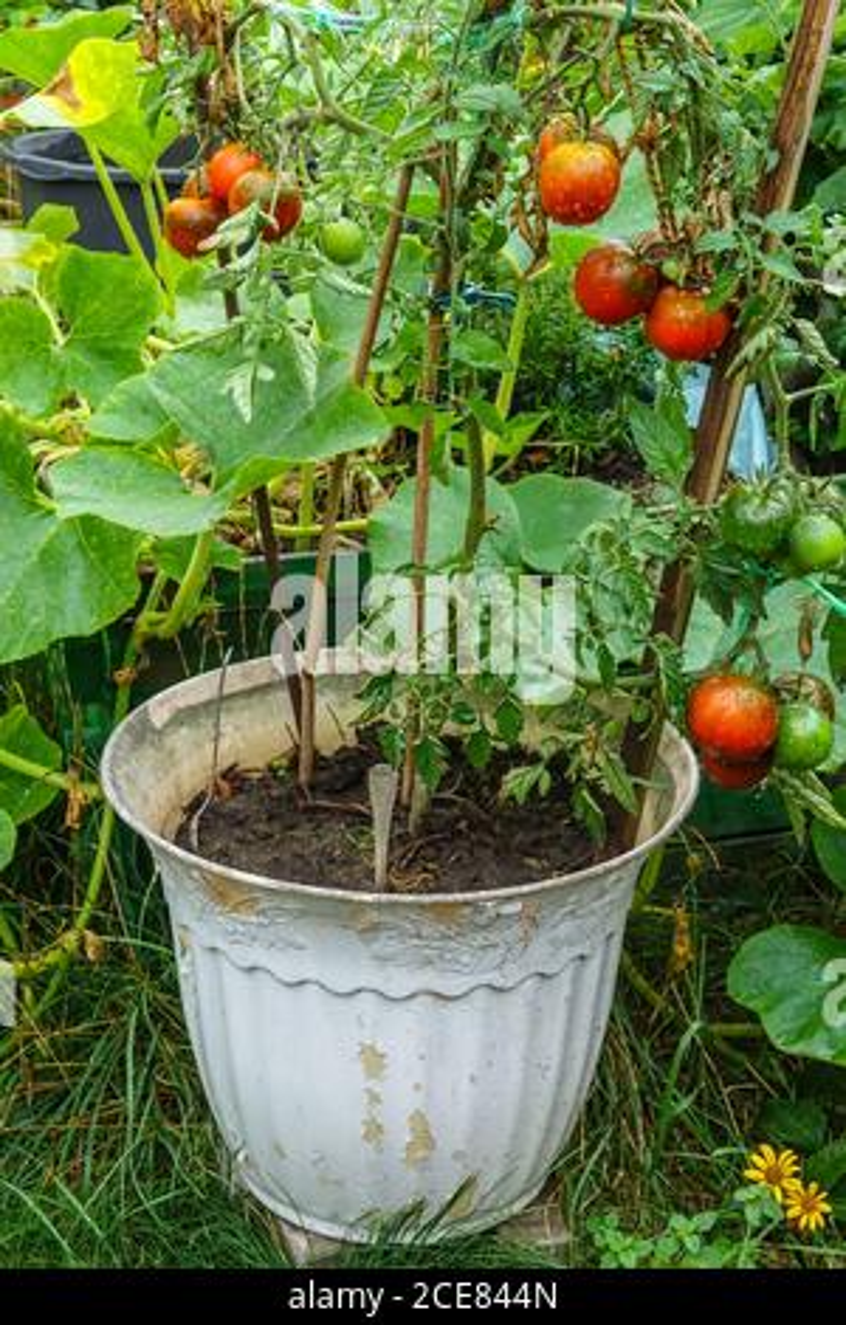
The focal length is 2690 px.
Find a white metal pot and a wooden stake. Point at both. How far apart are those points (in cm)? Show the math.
White metal pot: at (376, 988), depth ≈ 162.5 cm
Wooden stake: at (339, 483), depth ≈ 168.5 cm
Difference in the image plane ≈ 31.0 cm
Depth difference = 168.5 - 162.5 = 6.0 cm
Total distance = sqrt(difference in the image plane^2 + depth difference^2) = sqrt(31.0^2 + 6.0^2) = 31.6 cm
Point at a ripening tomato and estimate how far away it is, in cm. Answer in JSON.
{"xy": [734, 717], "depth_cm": 153.2}
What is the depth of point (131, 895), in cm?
197.5
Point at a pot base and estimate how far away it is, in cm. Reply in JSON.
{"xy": [339, 1239], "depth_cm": 174.2}
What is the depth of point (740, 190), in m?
1.513
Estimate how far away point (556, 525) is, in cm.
182.6
